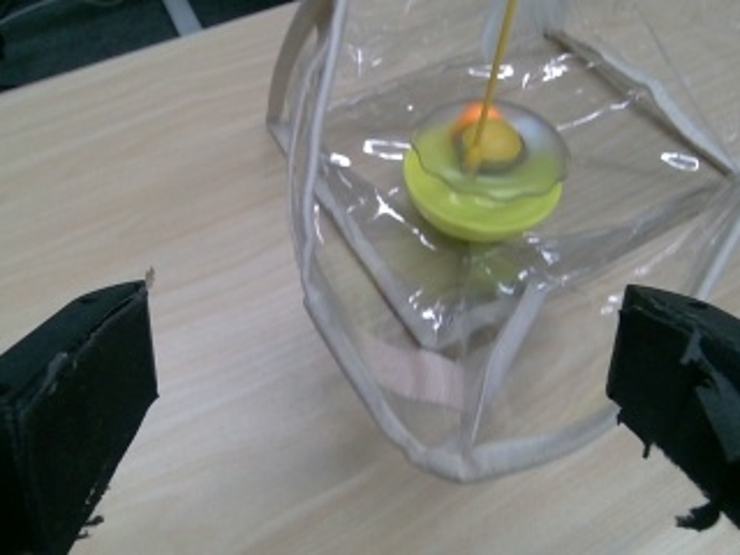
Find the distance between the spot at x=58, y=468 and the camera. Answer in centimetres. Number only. 6.3
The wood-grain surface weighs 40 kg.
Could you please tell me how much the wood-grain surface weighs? The wood-grain surface weighs 40 kg.
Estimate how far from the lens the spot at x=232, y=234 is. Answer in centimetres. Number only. 30.9
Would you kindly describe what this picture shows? A clear plastic bag with pale trim sits on a light wood-grain surface, with a rounded yellow-green object and a thin yellow stick seen at it, and black gripper fingers on either side.
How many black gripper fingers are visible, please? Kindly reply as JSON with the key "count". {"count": 2}
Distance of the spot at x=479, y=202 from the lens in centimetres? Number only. 26.2
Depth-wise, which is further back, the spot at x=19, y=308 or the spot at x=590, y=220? spot at x=590, y=220
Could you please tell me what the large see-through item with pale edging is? It is a clear plastic bag with pale trim.
